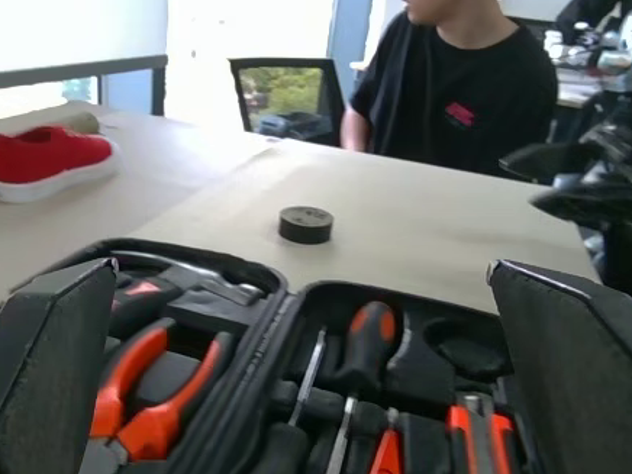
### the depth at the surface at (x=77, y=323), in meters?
0.081

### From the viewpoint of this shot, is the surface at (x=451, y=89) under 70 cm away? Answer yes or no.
No

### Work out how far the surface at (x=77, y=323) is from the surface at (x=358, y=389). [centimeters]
22.4

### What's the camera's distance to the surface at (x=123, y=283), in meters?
0.340

